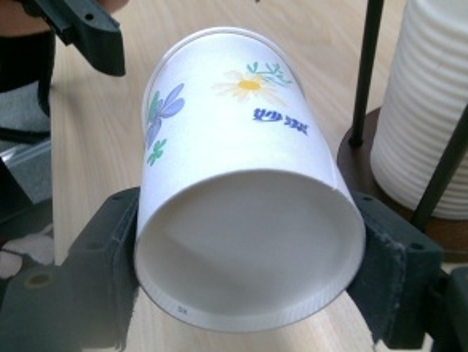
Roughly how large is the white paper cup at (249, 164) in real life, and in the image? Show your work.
Physical span ≈ 8.3 cm
Opposite edges: (249, 32), (249, 330)
Span in pixels = 330 - 32 = 298 px
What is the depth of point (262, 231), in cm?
6.9
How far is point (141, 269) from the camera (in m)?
0.07
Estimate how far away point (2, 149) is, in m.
1.29
